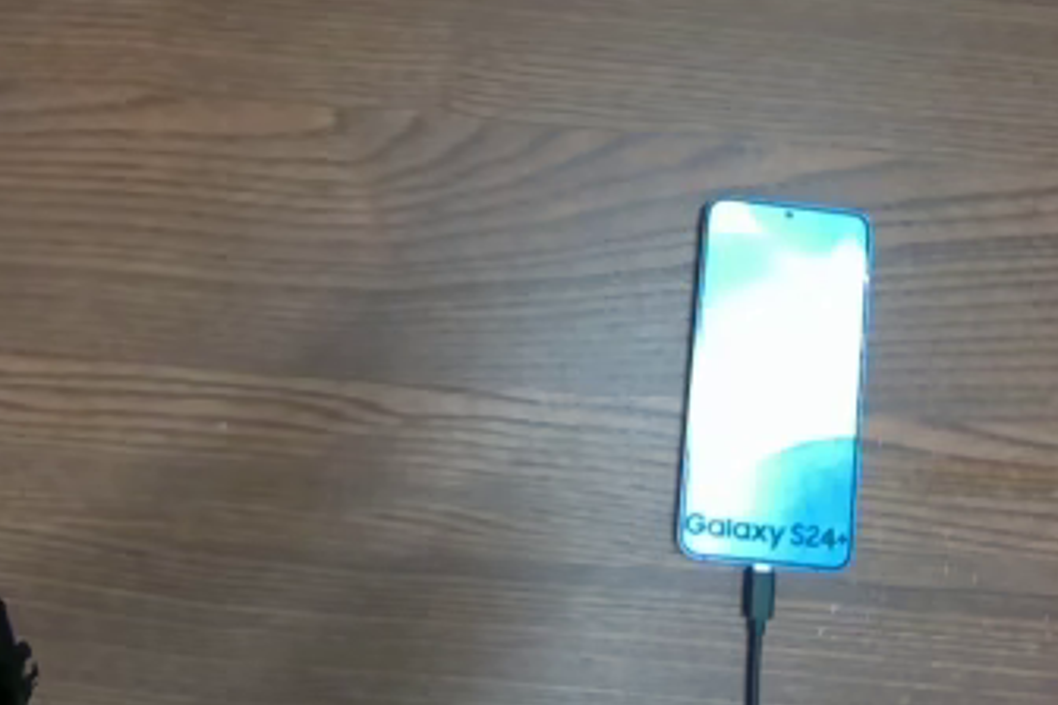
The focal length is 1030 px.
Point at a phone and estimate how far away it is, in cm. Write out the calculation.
Location: (785, 253)
Edges: (764, 560), (789, 205)
Size in pixels = √((789 − 764)² + (560 − 205)²) = 356 px
Physical size ≈ 15.5 cm
Depth = focal length × physical size / size in pixels = 1030 × 15.5 / 356 = 44.8 cm
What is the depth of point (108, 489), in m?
0.432
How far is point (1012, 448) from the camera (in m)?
0.454
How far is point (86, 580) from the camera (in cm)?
42.6
